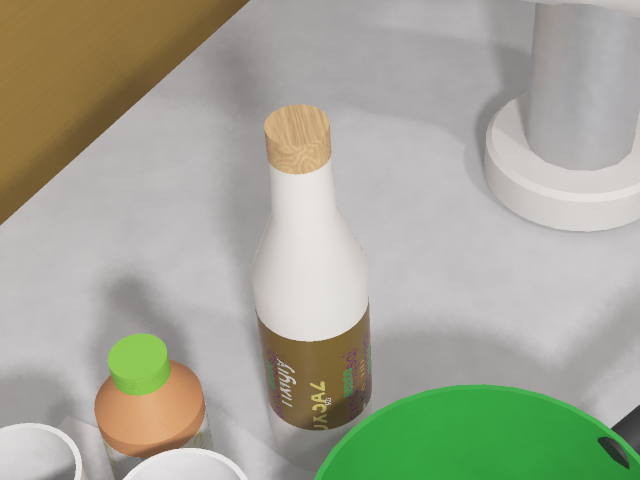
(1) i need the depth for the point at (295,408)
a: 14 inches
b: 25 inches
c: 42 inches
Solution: b
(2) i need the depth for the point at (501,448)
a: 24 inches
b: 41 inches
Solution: a
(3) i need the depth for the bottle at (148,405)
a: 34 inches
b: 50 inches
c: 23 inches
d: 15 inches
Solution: c
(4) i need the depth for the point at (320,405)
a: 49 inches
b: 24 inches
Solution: b
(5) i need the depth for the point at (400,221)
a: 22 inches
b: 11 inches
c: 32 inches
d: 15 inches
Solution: c
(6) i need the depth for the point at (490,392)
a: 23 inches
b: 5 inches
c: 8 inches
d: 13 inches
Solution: a
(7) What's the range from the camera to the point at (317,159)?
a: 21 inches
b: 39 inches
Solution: a
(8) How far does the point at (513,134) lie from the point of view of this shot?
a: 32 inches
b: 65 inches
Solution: a
